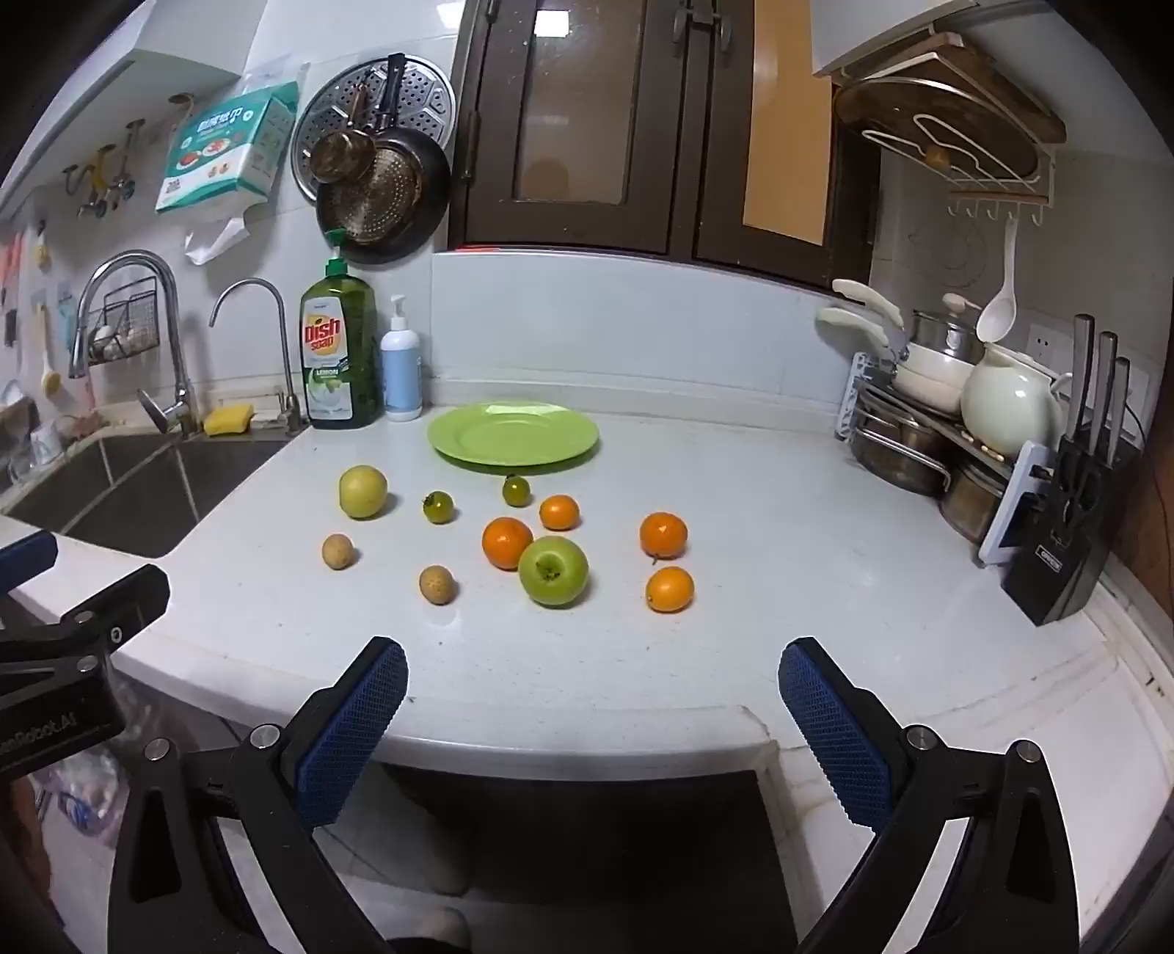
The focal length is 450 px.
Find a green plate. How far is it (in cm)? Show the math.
Pixel: (514, 434)
Edges: (427, 436), (599, 440)
Size in pixels = √((599 − 427)² + (440 − 436)²) = 172 px
Real size ≈ 21.5 cm
Distance from the camera = focal length × real size / size in pixels = 450 × 21.5 / 172 = 56.2 cm
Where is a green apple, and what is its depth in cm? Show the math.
Pixel: (555, 571)
Edges: (517, 572), (588, 572)
Size in pixels = 588 − 517 = 71 px
Real size ≈ 4.9 cm
Distance from the camera = focal length × real size / size in pixels = 450 × 4.9 / 71 = 31.1 cm
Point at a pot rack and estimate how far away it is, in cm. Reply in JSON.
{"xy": [947, 426], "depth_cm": 46.9}
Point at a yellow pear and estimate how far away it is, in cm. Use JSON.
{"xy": [362, 492], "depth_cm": 37.5}
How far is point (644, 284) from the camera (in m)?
0.625
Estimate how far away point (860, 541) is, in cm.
43.9
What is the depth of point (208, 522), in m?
0.357
